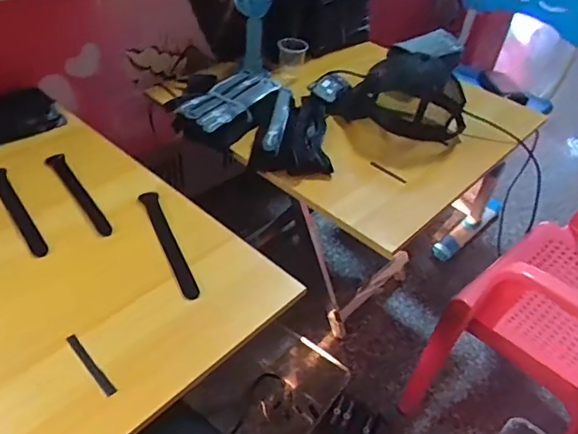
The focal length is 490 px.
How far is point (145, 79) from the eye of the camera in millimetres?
1005

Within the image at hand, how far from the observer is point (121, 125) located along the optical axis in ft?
3.42

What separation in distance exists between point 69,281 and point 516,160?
1.07 m

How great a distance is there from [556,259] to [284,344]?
616 millimetres

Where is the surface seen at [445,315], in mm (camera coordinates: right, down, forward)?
(310, 196, 972)

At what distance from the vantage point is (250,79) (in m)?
0.95

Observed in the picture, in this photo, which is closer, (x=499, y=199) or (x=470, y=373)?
(x=470, y=373)

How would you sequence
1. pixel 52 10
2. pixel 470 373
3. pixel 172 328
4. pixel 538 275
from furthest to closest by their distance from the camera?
1. pixel 470 373
2. pixel 52 10
3. pixel 538 275
4. pixel 172 328

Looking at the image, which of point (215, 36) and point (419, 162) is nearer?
point (419, 162)

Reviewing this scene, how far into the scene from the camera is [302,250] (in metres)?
1.25

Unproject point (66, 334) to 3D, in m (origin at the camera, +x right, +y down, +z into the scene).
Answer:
(-0.230, 0.121, 0.508)

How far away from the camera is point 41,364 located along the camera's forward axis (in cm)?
48.2

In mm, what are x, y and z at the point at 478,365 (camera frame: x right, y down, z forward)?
(467, 366, 1213)

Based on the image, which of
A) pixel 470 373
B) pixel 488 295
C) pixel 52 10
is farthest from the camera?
pixel 470 373

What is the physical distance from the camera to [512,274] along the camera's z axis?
2.373 feet

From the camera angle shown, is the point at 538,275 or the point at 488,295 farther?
the point at 488,295

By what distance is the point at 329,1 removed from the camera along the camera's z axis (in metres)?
1.09

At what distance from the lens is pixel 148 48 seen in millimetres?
954

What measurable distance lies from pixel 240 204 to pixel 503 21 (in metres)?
0.95

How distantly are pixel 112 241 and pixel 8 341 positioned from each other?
160 millimetres

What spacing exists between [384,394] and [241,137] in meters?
0.69

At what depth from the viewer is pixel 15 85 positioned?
0.94 m

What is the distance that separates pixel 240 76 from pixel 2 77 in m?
0.45
